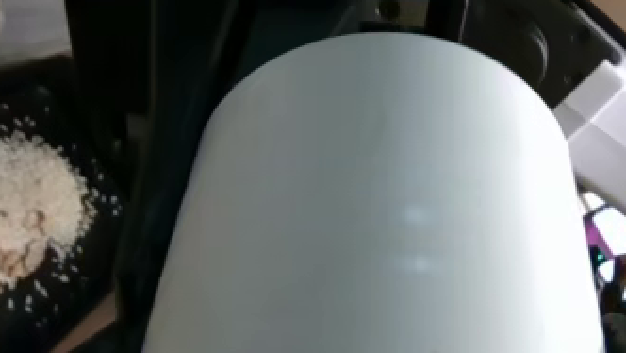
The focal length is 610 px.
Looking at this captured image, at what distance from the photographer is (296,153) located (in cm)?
8.2

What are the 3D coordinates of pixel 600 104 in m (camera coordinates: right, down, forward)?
(0.110, -0.027, 0.225)

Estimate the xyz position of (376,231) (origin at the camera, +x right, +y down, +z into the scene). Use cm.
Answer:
(0.8, 0.6, 7.2)

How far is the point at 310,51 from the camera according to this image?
9.6 centimetres

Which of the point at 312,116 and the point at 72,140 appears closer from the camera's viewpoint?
the point at 312,116

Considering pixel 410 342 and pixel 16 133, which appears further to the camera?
pixel 16 133

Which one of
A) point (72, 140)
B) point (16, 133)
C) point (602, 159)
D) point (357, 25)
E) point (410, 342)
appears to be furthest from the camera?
point (72, 140)

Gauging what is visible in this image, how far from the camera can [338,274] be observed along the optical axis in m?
0.070

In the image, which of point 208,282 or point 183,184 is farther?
point 183,184

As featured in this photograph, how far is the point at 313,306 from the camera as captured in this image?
6.8cm

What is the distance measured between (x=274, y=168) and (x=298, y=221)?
0.010 meters

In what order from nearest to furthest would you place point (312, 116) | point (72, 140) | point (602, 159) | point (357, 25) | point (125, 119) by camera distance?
point (312, 116)
point (357, 25)
point (125, 119)
point (602, 159)
point (72, 140)

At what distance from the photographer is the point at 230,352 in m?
0.068

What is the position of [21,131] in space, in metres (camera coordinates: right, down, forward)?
(-0.242, -0.039, 0.528)

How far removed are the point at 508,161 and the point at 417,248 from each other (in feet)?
0.073

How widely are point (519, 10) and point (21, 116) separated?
1.500ft

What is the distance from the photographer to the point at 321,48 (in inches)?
3.73

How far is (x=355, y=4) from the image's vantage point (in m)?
0.134

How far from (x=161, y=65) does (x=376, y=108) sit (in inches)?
2.08

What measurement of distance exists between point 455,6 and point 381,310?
104mm

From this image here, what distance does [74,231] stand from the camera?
52.9 centimetres

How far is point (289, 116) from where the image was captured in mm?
88

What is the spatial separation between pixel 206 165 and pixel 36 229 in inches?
17.47
